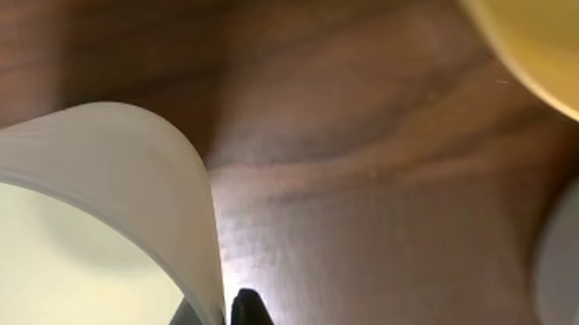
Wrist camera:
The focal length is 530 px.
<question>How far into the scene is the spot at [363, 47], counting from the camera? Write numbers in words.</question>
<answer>Sixteen centimetres</answer>
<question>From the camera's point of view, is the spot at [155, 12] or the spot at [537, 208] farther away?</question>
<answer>The spot at [537, 208]</answer>
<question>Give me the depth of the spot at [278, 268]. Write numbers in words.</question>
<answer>Nineteen centimetres</answer>
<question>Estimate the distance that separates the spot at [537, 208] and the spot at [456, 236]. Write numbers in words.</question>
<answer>Three centimetres</answer>
